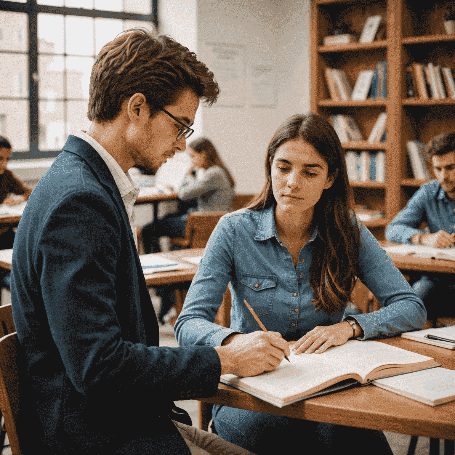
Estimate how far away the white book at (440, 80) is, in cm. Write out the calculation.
Opposite edges: (436, 65), (443, 99)
Real size: about 27.1 cm
Size in the image = sqrt((443 - 436)^2 + (99 - 65)^2) = 35 px
Focal length: about 540 px
Depth = focal length * real size / size in the image = 540 * 27.1 / 35 = 418.1 cm
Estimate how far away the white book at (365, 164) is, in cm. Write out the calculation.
Opposite edges: (364, 150), (364, 182)
Real size: about 27.6 cm
Size in the image = 182 - 150 = 32 px
Depth = focal length * real size / size in the image = 540 * 27.6 / 32 = 465.8 cm
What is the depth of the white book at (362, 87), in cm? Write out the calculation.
Opposite edges: (368, 70), (357, 100)
Real size: about 28.1 cm
Size in the image = sqrt((368 - 357)^2 + (100 - 70)^2) = 32 px
Depth = focal length * real size / size in the image = 540 * 28.1 / 32 = 474.2 cm
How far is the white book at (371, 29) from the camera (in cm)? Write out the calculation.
Opposite edges: (375, 15), (365, 42)
Real size: about 24.9 cm
Size in the image = sqrt((375 - 365)^2 + (42 - 15)^2) = 29 px
Depth = focal length * real size / size in the image = 540 * 24.9 / 29 = 463.7 cm
